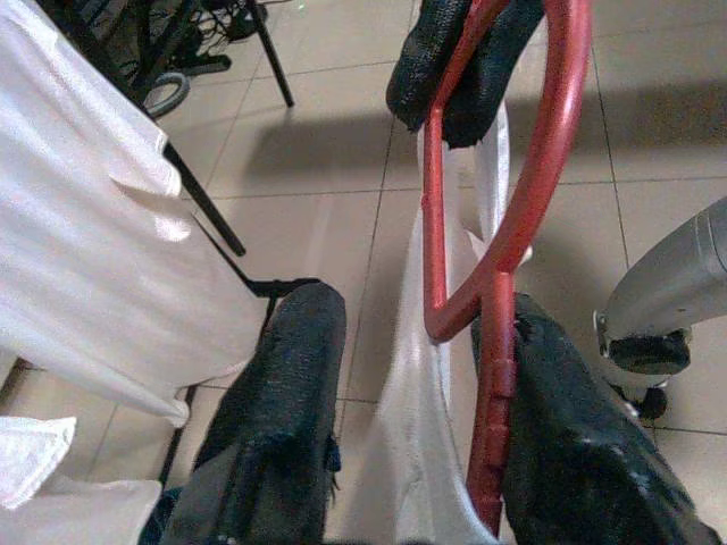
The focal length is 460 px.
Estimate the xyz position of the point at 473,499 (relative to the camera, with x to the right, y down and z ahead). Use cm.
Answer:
(1.7, 3.4, 7.1)

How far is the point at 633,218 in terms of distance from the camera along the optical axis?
3.221 ft

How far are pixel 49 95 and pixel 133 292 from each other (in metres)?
0.342

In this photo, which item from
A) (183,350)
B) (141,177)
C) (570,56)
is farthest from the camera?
(183,350)

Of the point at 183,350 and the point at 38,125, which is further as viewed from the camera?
the point at 183,350

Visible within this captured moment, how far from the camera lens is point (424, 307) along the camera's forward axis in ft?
0.373

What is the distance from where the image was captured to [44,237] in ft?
2.052

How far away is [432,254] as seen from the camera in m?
0.119

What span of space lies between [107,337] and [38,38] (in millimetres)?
468

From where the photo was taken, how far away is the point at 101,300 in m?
0.741

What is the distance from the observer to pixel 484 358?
7.3 centimetres

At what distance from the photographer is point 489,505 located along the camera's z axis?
6.9 cm

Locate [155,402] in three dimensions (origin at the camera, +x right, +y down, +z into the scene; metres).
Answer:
(-0.423, 0.254, 0.926)

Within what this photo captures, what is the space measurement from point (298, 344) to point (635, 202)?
1.114 m

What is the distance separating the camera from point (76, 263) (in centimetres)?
67.7

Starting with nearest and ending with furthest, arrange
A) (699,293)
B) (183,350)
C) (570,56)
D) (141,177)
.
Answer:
(570,56)
(699,293)
(141,177)
(183,350)

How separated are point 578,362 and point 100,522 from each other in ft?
2.522

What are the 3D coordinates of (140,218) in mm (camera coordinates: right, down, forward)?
(-333, -85, 679)

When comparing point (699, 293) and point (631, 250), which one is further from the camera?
point (631, 250)

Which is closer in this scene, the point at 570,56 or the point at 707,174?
the point at 570,56

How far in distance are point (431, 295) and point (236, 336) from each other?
3.194ft

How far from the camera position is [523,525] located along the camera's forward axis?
6.4 centimetres

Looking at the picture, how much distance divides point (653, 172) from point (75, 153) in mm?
1101
